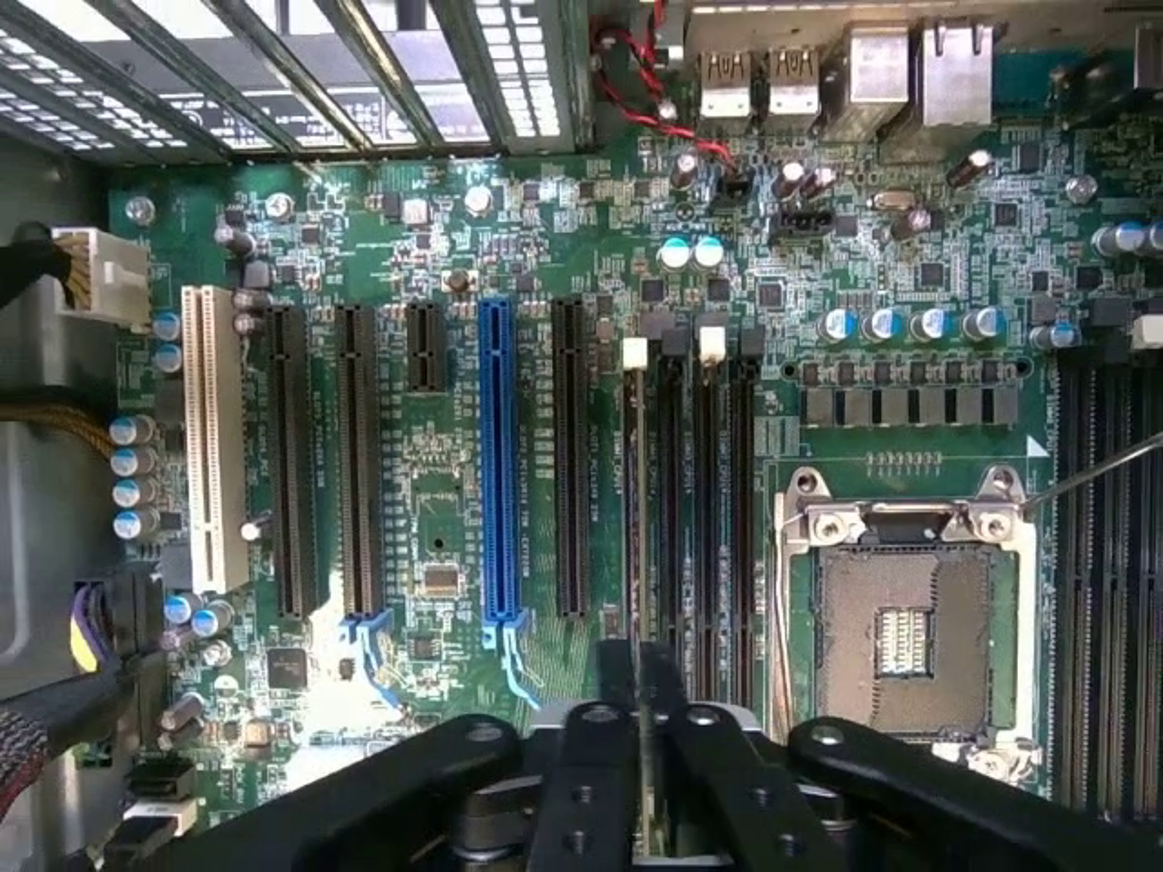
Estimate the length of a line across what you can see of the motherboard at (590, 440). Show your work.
Physical size ~ 26.8 cm
Edge pixels: (130, 456), (1058, 424)
Apparent size = sqrt((1058 - 130)**2 + (456 - 424)**2) = 929 px
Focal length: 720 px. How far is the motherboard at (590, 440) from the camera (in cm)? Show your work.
Depth = focal length * physical size / apparent size = 720 * 26.8 / 929 = 20.8 cm
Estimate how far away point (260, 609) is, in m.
0.214
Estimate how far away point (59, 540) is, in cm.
19.7
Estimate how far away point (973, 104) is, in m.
0.172
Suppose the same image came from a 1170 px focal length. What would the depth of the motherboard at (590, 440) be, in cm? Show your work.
Depth = focal length * physical size / apparent size = 1170 * 26.8 / 929 = 33.8 cm
